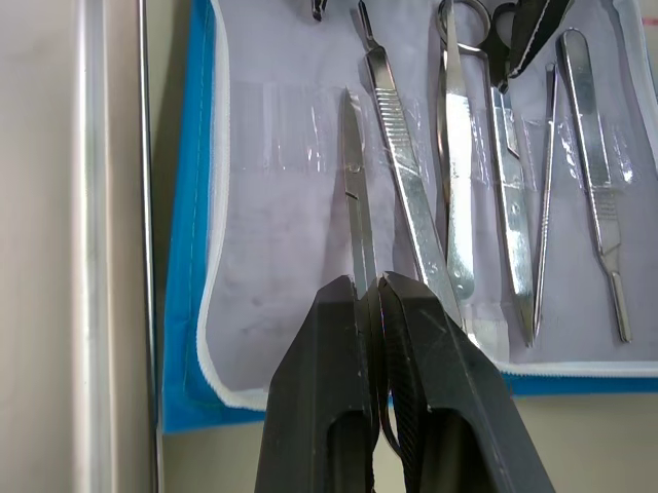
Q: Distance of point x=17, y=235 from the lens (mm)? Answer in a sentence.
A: The image puts point x=17, y=235 at a depth of 129 mm.
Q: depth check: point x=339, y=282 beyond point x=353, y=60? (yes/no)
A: no
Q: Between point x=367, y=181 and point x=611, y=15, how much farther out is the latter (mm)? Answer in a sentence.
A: Measured from the camera, point x=611, y=15 sits behind point x=367, y=181 by 33 mm.
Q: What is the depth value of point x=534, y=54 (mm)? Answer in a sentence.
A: The camera is separated from point x=534, y=54 by 145 mm.
